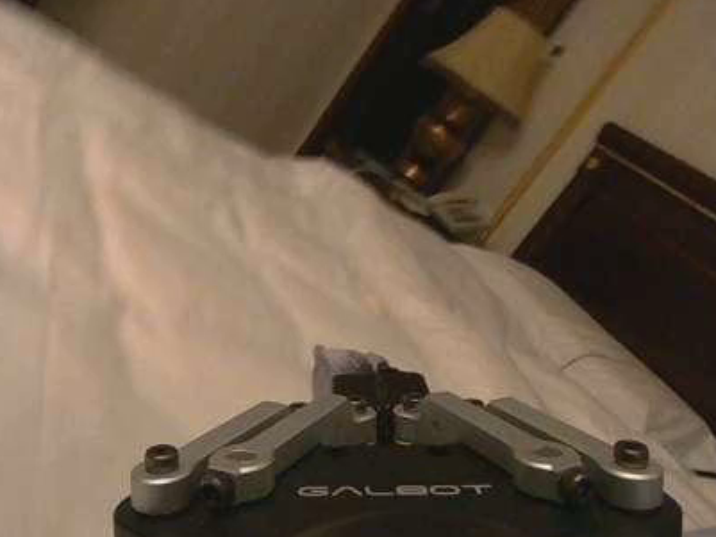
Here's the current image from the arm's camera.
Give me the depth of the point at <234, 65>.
I'd estimate 359.0 cm.

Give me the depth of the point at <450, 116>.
I'd estimate 265.3 cm.

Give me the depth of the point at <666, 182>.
I'd estimate 209.4 cm.

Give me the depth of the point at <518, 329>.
I'd estimate 159.4 cm.

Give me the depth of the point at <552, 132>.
I'd estimate 258.2 cm.

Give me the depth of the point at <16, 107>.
I'd estimate 96.8 cm.

